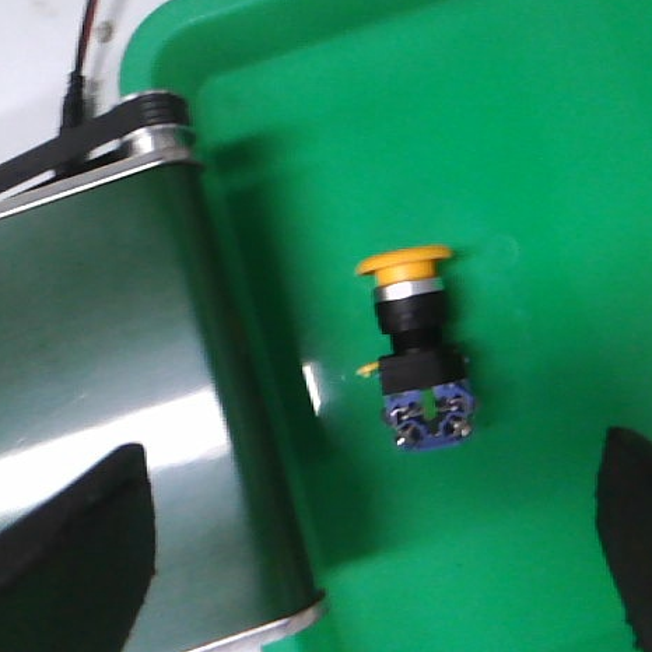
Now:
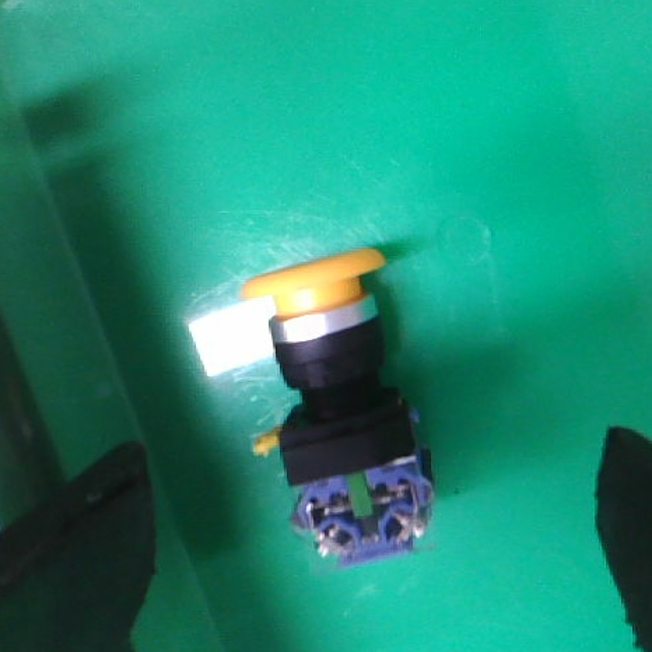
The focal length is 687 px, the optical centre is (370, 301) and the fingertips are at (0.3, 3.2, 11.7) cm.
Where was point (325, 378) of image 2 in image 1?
[409, 323]
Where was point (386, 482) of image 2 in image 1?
[447, 396]
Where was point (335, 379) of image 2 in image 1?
[416, 325]
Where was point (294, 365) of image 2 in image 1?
[390, 315]
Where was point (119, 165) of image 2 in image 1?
[273, 192]
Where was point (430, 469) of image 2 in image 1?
[473, 396]
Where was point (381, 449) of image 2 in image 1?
[445, 372]
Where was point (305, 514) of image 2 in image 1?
[392, 416]
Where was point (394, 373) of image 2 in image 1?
[451, 336]
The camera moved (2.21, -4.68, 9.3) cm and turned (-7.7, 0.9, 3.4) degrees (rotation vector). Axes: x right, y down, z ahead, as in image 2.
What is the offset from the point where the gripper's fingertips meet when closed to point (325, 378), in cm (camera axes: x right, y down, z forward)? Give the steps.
In image 1: (409, 323)
Lens distortion: small
With the camera's turn undone = (409, 323) rotated by (7.7, -0.9, -3.4) degrees = (397, 228)
Parallax in y = 228 - 378 = -150 px
Pixels from centre = 228 - 301 = -73 px
Depth = (focal length · move down - pixels from centre · move ahead) / parallax = (687 · (-4.68) - (-73) · 9.3) / (-150) = (-3215.16 - (-678.9)) / (-150) = -2536.26 / (-150) = 16.9 cm
Right of the camera = (x - centre x) · depth / focal length = (325 - 370) · 16.9 / 687 = -1.1 cm
Down from the camera = (y - centre y) · depth / focal length = (378 - 301) · 16.9 / 687 = 1.9 cm
From the fingertips = (right, down, depth) - fingertips = (-1.1, 1.9, 16.9) - (0.3, 3.2, 11.7) = (-1.4, -1.3, 5.2) cm
Would the fingertips close on that exact spot? no
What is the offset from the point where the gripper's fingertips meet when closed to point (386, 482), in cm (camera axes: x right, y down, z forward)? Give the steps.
In image 1: (447, 396)
Lens distortion: small
With the camera's turn undone = (447, 396) rotated by (7.7, -0.9, -3.4) degrees = (438, 299)
Parallax in y = 299 - 482 = -183 px
Pixels from centre = 299 - 301 = -2 px
Depth = (focal length · move down - pixels from centre · move ahead) / parallax = (687 · (-4.68) - (-2) · 9.3) / (-183) = (-3215.16 - (-18.6)) / (-183) = -3196.56 / (-183) = 17.5 cm
Right of the camera = (x - centre x) · depth / focal length = (386 - 370) · 17.5 / 687 = 0.4 cm
Down from the camera = (y - centre y) · depth / focal length = (482 - 301) · 17.5 / 687 = 4.6 cm
From the fingertips = (right, down, depth) - fingertips = (0.4, 4.6, 17.5) - (0.3, 3.2, 11.7) = (0.1, 1.4, 5.8) cm
Would the fingertips close on that exact spot? no
